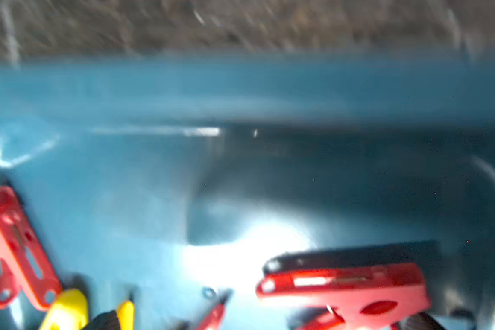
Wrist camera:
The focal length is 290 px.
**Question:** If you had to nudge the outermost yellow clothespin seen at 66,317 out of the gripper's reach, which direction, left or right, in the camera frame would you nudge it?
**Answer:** left

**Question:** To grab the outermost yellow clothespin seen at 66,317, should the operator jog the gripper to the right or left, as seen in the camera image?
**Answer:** left

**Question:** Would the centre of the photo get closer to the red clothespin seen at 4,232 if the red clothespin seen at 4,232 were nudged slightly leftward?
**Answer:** no

